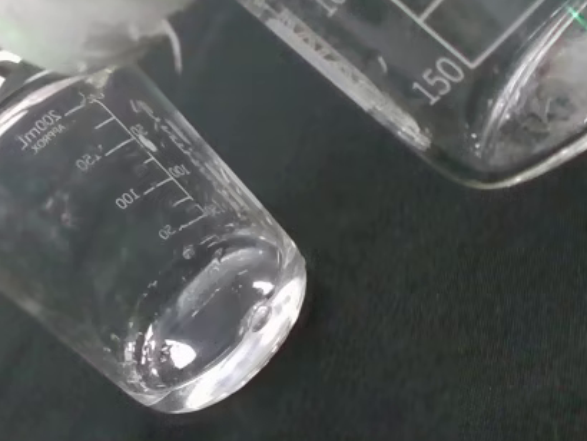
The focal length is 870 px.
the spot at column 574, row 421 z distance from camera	16.7 centimetres.
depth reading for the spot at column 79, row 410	27.1 centimetres.
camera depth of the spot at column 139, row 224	21.3 centimetres.
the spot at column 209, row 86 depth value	39.1 centimetres.
